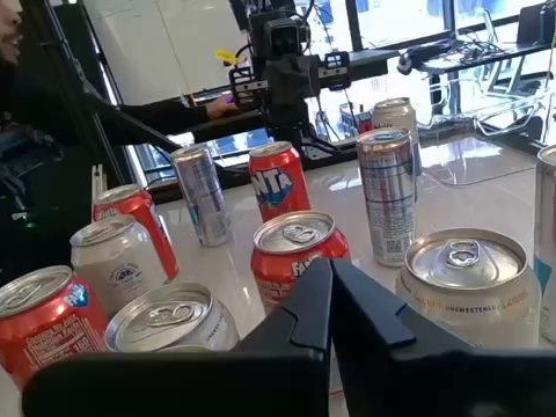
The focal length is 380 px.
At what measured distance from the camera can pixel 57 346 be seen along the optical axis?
248 millimetres

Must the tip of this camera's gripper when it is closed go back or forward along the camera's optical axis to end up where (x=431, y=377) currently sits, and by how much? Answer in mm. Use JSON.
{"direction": "back", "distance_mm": 67}

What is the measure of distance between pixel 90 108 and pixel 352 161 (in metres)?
0.498

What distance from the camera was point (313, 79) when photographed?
56.6cm

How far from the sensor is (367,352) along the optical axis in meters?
0.066

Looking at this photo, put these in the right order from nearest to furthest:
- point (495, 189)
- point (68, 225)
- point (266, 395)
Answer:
1. point (266, 395)
2. point (495, 189)
3. point (68, 225)

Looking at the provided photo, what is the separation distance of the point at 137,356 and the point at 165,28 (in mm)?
2764

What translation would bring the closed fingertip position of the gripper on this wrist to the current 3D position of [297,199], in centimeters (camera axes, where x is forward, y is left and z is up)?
(36.0, -0.8, 2.9)

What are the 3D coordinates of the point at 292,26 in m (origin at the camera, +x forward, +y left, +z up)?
(0.569, -0.023, 0.276)

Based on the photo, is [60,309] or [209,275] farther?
[209,275]

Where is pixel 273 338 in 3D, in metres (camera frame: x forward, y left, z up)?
(0.062, 0.001, -0.021)

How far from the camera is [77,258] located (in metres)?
0.314

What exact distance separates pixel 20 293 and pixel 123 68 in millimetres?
2620

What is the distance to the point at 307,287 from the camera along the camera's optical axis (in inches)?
3.29

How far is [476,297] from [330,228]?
3.83 inches

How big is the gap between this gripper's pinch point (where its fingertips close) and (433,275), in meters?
0.084

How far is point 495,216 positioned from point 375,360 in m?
0.424

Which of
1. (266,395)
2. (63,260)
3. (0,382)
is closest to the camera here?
(266,395)

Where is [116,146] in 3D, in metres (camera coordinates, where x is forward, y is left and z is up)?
(0.819, 0.343, 0.132)

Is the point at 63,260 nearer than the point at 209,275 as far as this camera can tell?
No

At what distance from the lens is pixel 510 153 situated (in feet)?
1.849

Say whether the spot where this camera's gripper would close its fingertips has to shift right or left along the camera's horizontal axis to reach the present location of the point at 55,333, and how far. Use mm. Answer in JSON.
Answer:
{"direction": "left", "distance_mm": 158}

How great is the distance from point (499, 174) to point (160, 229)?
45.8 centimetres

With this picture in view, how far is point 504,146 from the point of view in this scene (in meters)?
0.595

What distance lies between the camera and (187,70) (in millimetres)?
2530

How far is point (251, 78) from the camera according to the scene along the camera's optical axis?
0.602 metres

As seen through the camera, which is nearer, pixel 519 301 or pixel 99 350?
pixel 519 301
